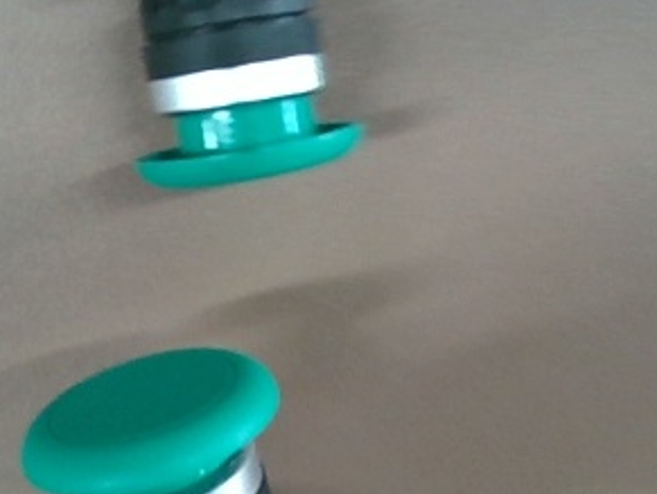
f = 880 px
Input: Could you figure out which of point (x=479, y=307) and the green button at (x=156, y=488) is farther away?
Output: Point (x=479, y=307) is further away.
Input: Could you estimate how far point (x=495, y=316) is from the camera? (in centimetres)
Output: Around 18.1 cm.
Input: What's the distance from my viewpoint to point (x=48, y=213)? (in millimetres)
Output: About 165 mm from the camera.
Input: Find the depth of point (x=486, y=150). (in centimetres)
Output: Close to 17.2 cm.
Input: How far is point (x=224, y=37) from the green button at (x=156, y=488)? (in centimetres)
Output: The distance is about 6.8 cm.
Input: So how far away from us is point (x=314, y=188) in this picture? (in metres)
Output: Roughly 0.170 m from the viewpoint.
